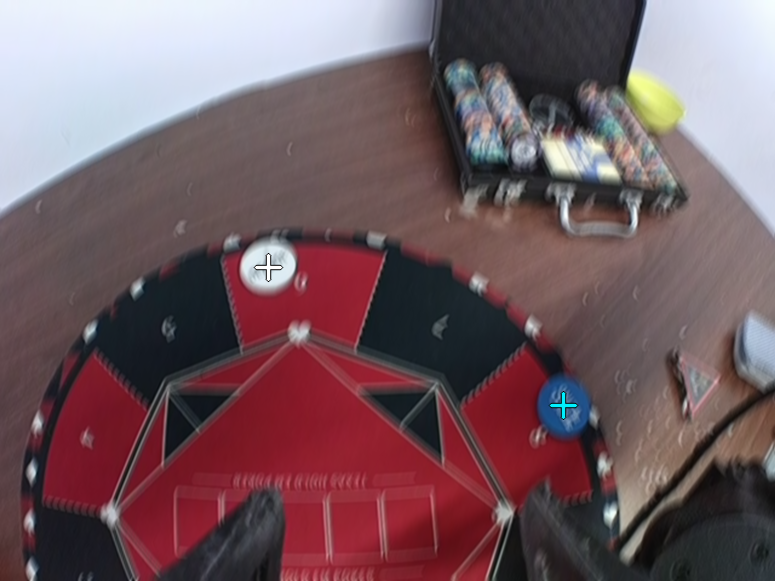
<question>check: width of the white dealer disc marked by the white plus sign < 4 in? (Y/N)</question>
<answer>Y.</answer>
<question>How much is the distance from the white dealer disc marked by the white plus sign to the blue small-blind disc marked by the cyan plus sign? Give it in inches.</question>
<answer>10.3</answer>
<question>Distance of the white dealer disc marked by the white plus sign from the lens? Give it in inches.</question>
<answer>12.7</answer>
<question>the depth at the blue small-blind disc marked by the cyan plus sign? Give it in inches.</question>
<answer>11.7</answer>
